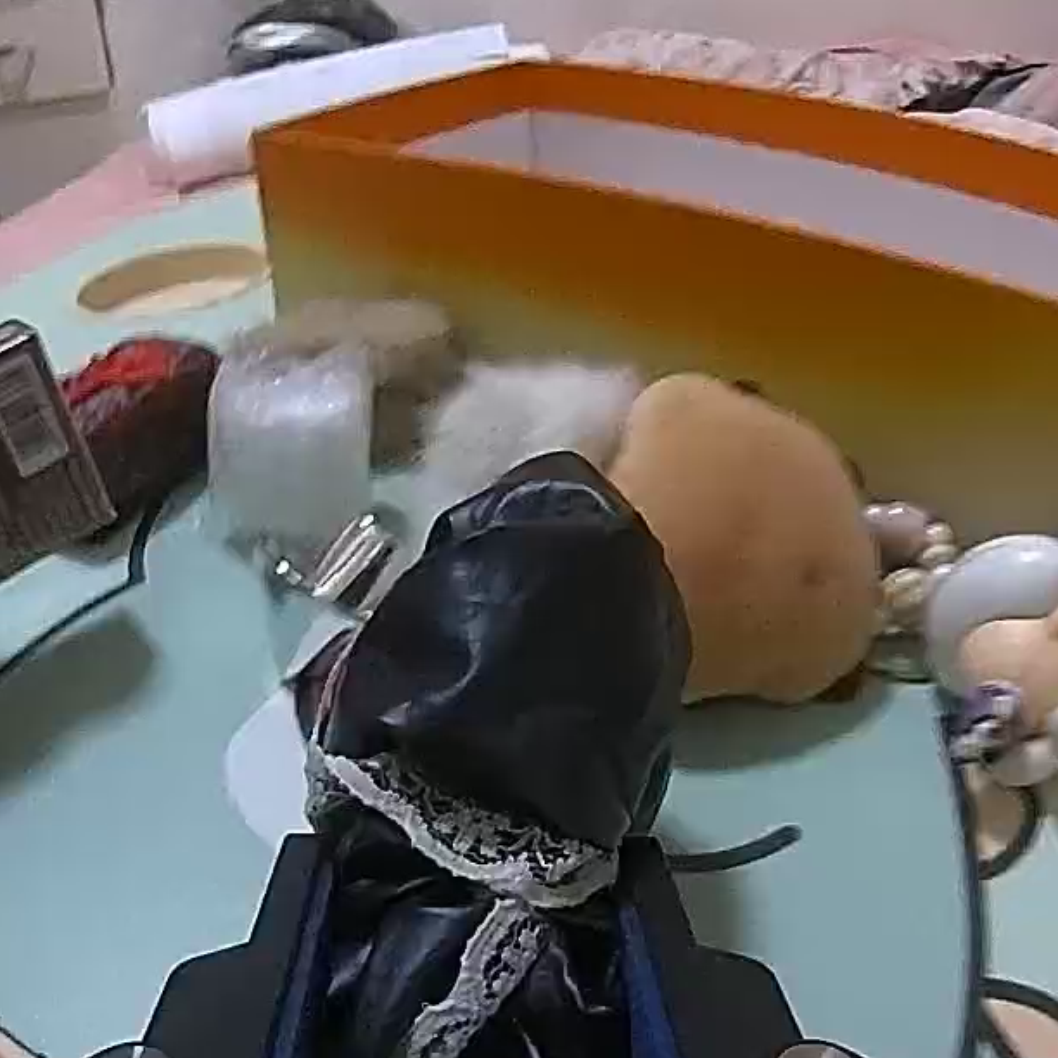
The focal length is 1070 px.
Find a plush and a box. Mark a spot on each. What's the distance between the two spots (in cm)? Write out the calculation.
Plush: pixel (749, 507), depth ≈ 18.2 cm
Box: pixel (981, 312), depth ≈ 18.7 cm
Gap across the image ≈ 6.6 cm
Depth gap = 18.7 − 18.2 = 0.5 cm
Distance = √(gap across the image² + depth gap²) = √(6.6² + 0.5²) = 6.6 cm
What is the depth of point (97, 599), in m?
0.233
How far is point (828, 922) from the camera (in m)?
0.157
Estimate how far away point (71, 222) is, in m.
1.086
